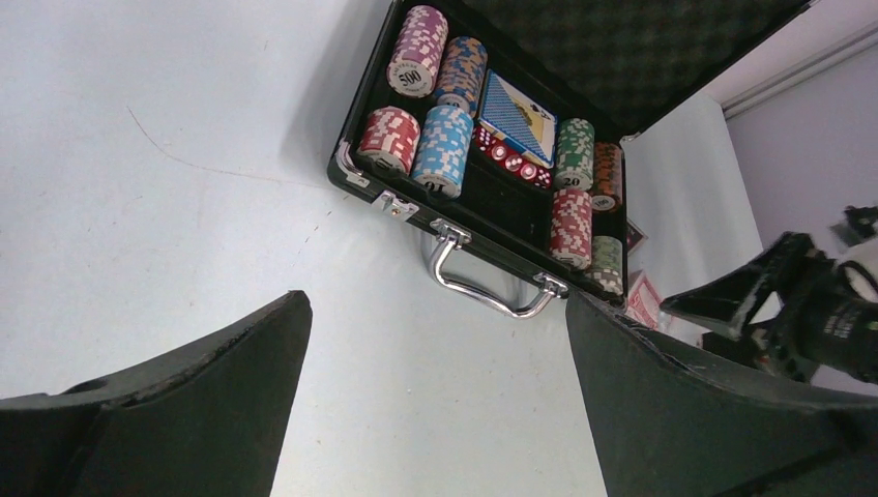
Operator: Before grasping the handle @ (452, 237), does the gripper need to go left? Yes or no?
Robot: no
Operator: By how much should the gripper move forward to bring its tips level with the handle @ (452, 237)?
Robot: ~133 mm
